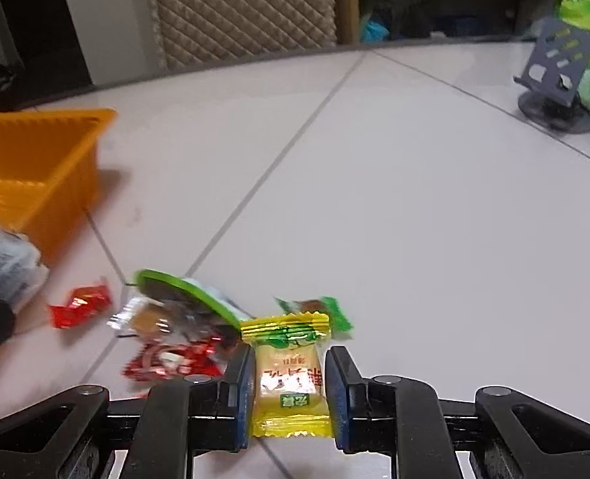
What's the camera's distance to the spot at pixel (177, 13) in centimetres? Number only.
105.7
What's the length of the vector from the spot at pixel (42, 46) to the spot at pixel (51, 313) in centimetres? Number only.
310.2
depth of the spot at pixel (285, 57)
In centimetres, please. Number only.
58.4
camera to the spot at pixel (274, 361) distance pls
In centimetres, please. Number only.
14.1
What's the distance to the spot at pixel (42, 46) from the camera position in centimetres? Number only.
272.4
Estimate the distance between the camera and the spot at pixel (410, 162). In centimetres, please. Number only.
40.8
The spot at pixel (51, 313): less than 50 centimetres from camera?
yes
